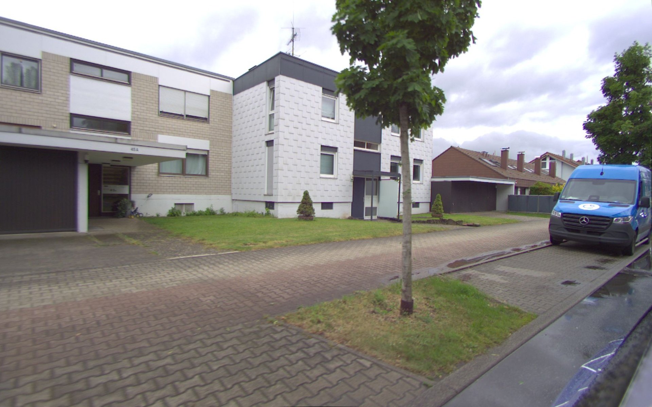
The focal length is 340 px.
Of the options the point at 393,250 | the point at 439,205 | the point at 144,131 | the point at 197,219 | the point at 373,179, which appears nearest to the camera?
the point at 393,250

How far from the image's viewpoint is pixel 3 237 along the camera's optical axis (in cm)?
832

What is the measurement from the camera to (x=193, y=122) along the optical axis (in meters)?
17.1

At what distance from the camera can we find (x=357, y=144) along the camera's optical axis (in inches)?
831

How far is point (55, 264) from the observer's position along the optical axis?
5758 millimetres

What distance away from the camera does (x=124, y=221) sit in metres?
12.9

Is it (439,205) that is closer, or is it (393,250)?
(393,250)

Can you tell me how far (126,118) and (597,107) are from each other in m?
21.4

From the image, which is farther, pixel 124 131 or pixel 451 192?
pixel 451 192

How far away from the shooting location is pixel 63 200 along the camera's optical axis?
9352 mm

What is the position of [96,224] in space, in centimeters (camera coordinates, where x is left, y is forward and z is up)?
(763, 1144, -81)

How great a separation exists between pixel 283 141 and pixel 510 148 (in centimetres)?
2961

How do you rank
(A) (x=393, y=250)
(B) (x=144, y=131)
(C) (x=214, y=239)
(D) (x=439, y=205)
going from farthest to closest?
(D) (x=439, y=205) → (B) (x=144, y=131) → (C) (x=214, y=239) → (A) (x=393, y=250)

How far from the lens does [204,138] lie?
1746 cm

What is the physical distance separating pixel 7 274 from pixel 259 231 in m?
6.16

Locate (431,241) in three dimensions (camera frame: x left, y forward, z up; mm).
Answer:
(-3202, 9811, -1172)

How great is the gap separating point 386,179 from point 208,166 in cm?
985

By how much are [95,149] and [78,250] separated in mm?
3390

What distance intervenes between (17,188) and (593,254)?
49.5ft

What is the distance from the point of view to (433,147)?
23174 mm

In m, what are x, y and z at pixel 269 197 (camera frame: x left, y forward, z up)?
(2.42, 15.64, 0.07)

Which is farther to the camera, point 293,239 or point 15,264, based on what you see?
point 293,239

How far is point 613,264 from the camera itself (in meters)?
7.78
